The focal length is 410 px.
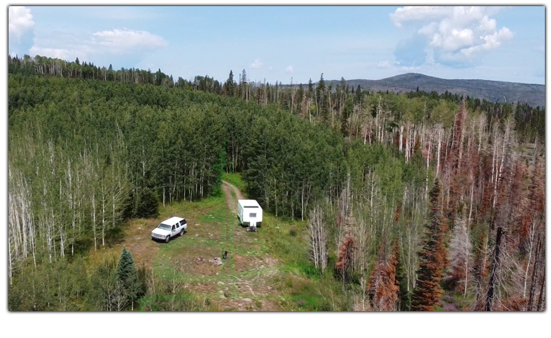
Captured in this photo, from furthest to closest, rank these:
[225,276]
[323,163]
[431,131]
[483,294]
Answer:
[431,131]
[323,163]
[225,276]
[483,294]

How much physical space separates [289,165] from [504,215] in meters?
25.0

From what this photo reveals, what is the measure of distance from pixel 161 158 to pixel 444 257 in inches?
1210

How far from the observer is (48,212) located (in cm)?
2756

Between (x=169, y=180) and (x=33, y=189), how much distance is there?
19798mm

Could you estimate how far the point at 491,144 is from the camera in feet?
221

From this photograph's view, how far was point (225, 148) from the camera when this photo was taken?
61.7 metres

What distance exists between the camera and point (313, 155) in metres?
48.3

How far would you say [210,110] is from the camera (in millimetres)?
60156

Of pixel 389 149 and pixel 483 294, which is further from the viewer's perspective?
pixel 389 149

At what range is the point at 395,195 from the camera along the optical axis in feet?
150

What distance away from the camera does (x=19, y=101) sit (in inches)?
2474

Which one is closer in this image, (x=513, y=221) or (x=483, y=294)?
(x=483, y=294)

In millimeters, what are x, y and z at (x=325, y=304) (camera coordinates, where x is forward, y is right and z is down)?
(24125, 2961, 8047)

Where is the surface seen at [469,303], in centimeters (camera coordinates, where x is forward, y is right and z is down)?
(2434, 1160, 805)

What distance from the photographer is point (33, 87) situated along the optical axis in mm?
74000

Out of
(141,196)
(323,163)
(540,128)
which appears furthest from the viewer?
(540,128)

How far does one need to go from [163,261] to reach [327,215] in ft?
48.7

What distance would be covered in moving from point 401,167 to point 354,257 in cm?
2484

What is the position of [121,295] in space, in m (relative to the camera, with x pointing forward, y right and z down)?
(21.91, -8.30, 6.81)

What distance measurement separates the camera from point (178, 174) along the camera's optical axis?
47.2 meters

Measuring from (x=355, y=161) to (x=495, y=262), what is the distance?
105ft

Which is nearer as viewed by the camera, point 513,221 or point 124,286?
point 124,286
